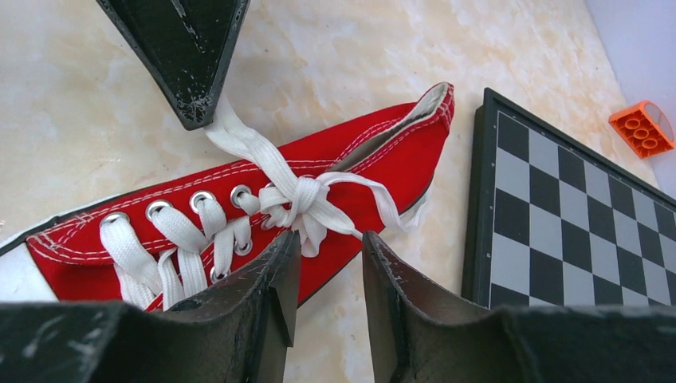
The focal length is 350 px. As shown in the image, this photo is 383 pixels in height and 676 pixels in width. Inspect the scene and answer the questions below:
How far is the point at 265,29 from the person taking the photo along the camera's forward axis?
23.5 cm

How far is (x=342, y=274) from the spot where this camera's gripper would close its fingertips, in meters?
0.07

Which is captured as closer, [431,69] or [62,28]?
[62,28]

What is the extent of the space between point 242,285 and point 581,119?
0.42 m

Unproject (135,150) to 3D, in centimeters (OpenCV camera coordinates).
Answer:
(-10.6, -2.3, 17.9)

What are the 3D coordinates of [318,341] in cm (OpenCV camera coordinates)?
(-1.1, 8.2, 19.1)

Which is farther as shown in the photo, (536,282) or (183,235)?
(536,282)

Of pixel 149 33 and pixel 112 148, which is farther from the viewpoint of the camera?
pixel 112 148

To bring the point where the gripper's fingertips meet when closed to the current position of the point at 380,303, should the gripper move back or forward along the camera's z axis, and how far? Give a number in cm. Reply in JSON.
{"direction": "back", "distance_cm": 5.6}

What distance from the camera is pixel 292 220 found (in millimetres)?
150

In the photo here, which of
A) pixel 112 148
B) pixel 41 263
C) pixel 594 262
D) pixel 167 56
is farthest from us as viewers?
pixel 594 262

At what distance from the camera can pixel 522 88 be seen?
1.129 feet

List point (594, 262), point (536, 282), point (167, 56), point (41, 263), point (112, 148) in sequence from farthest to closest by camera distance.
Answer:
point (594, 262) > point (536, 282) > point (112, 148) > point (167, 56) > point (41, 263)

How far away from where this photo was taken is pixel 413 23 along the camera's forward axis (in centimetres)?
30.1

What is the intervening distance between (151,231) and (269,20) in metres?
0.17

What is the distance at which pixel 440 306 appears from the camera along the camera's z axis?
7.5cm

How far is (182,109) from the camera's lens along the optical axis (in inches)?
6.00

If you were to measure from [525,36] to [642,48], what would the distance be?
0.557ft

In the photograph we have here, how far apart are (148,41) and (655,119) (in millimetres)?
495

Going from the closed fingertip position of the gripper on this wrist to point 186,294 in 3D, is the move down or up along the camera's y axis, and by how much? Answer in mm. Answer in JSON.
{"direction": "down", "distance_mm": 19}

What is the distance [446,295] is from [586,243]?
266 mm

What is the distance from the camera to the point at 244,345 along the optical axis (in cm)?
6.2

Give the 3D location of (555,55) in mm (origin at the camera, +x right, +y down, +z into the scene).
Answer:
(248, -158, 390)

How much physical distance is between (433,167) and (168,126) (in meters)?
0.15

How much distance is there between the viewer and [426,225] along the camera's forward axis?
24.4cm

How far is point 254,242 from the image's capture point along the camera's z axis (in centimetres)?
15.9

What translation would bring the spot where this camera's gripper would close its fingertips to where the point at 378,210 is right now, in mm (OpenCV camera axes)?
(25, -12, 31)
